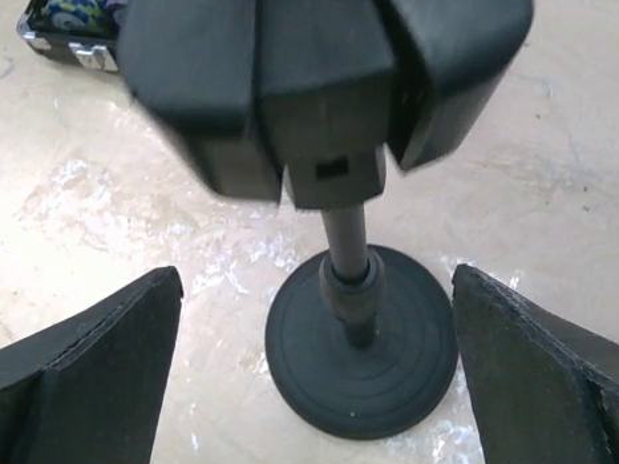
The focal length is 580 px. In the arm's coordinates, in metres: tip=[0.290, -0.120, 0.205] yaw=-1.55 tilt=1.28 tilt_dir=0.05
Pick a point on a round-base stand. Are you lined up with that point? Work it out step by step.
Round-base stand: pixel (360, 391)
Where the gripper would land if lowered straight down: (311, 312)
Gap right in the image ≈ 0.008 m
Gap up in the image ≈ 0.008 m (measured parallel to the ground, though from here the point appears below the landing spot)
Image right, in the arm's axes = (cos(yaw), sin(yaw)) = (cos(-1.55), sin(-1.55)) = (0.021, -1.000)
Image up, in the arm's axes = (-sin(yaw), cos(yaw)) = (1.000, 0.021)
Move = gap right · image right + gap up · image up = 0.008 · (0.021, -1.000) + 0.008 · (1.000, 0.021) = (0.008, -0.008) m
Target = tip + move = (0.290, -0.120) + (0.008, -0.008) = (0.298, -0.128) m
Distance to move = √(0.008² + (-0.008)²) = 0.011 m
Lined up (within 0.02 m)? 0.011 < 0.02, so yes
